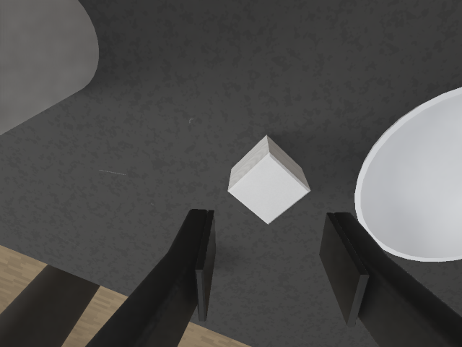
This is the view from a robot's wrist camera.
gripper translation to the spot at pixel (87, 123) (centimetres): left: 11.0, up: 1.7, forward: 8.7
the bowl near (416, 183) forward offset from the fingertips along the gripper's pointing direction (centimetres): 7.7
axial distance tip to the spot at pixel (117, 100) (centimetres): 8.6
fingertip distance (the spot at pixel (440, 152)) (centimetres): 13.3
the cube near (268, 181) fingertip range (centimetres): 5.2
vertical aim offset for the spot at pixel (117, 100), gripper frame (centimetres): up: 3.3
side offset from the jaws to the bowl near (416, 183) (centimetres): right: 10.2
